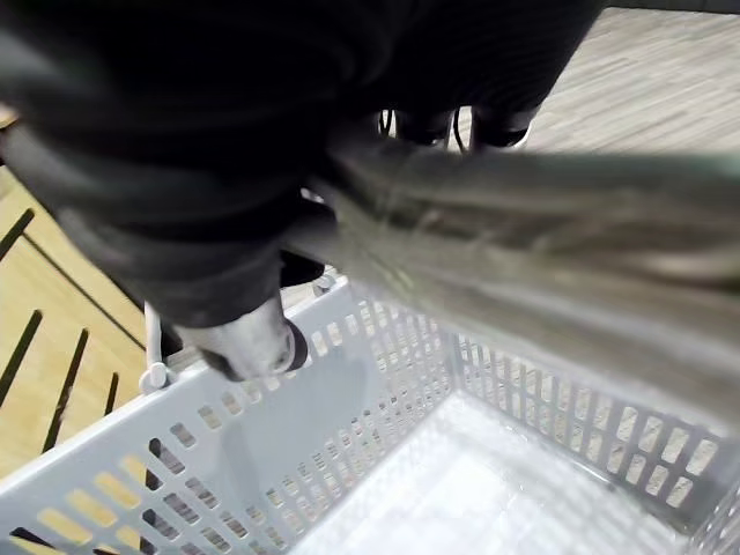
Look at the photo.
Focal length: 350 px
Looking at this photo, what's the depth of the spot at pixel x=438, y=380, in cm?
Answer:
That's 32.3 cm.
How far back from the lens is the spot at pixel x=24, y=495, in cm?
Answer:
14.3 cm from the camera.
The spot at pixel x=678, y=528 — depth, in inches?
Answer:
Maybe 8.9 in.
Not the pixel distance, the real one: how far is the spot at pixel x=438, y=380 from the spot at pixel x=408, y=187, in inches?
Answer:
Estimated: 11.3 in.
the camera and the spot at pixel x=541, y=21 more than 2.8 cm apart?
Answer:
yes
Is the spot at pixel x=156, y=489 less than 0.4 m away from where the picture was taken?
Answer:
yes
